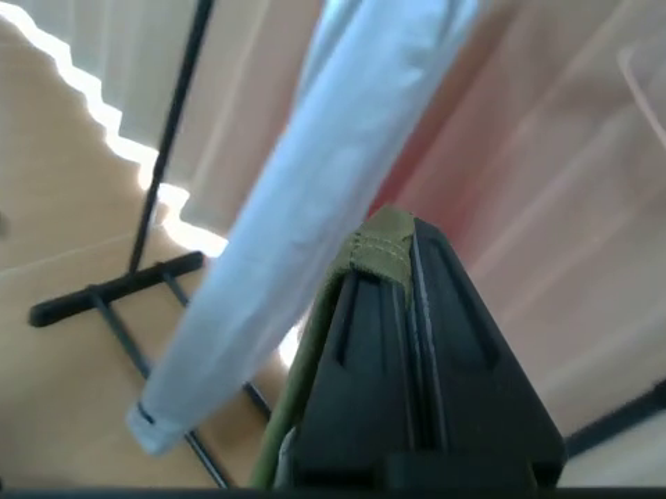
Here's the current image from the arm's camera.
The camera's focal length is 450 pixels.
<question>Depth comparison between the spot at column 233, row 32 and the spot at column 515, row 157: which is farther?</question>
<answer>The spot at column 233, row 32.</answer>
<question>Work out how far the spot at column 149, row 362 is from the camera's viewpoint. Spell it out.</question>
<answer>Ninety-four centimetres.</answer>
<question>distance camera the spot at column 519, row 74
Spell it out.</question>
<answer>Sixty-five centimetres.</answer>
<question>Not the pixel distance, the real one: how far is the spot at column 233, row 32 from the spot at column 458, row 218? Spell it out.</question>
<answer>Fifty-seven centimetres.</answer>
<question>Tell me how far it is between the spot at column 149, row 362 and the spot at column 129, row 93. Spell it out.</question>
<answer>Sixty-four centimetres.</answer>
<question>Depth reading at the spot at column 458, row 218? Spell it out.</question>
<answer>Seventy-nine centimetres.</answer>
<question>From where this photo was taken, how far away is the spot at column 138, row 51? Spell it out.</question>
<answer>One hundred four centimetres.</answer>
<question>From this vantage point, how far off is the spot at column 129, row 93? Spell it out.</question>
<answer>One hundred twelve centimetres.</answer>
